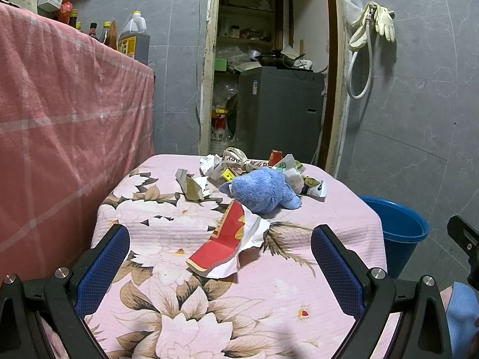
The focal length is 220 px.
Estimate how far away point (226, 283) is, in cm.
18.4
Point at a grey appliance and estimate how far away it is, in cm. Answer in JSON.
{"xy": [280, 104], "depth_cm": 132.9}
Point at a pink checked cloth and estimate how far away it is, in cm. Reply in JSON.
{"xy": [43, 115], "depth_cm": 17.6}
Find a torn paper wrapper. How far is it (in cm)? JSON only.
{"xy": [241, 229], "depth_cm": 23.2}
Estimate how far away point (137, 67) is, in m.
0.536
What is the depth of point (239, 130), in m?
1.727
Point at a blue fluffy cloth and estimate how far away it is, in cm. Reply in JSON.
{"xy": [261, 190], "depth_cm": 26.8}
